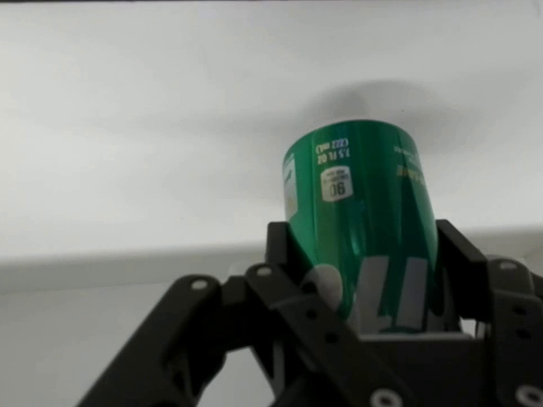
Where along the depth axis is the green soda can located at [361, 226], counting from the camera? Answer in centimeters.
13.0 cm

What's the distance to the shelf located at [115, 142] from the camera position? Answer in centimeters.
24.2 cm

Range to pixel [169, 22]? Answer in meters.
0.178 m

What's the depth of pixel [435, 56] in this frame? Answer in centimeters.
20.2 cm

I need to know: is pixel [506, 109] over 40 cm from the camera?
no

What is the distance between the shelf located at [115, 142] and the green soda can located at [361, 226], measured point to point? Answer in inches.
6.6 in

